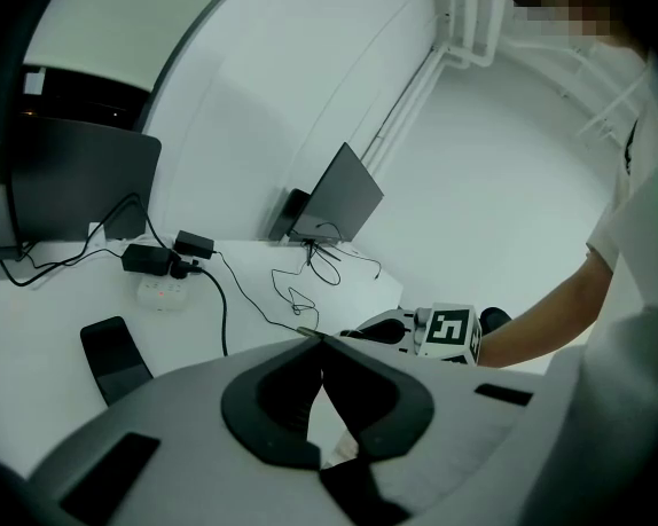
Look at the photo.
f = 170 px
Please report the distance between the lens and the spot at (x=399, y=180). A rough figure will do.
49 in or so.
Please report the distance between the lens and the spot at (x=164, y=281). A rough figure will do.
10 in or so.
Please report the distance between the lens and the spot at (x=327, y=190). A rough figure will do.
22 in or so.
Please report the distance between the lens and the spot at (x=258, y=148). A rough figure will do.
19 in or so.
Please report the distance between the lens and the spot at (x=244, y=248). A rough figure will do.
22 in or so.
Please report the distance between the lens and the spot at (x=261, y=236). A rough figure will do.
31 in or so.
